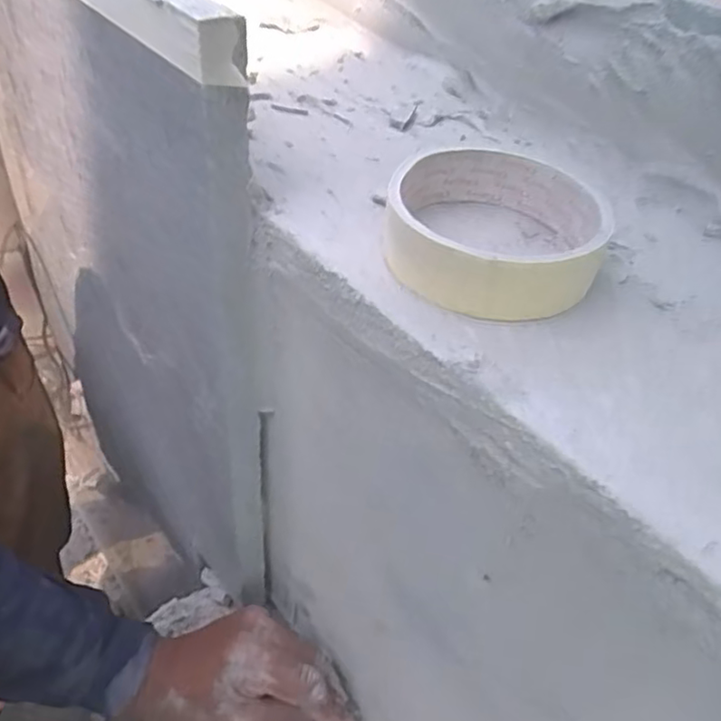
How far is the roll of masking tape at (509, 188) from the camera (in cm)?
23.4
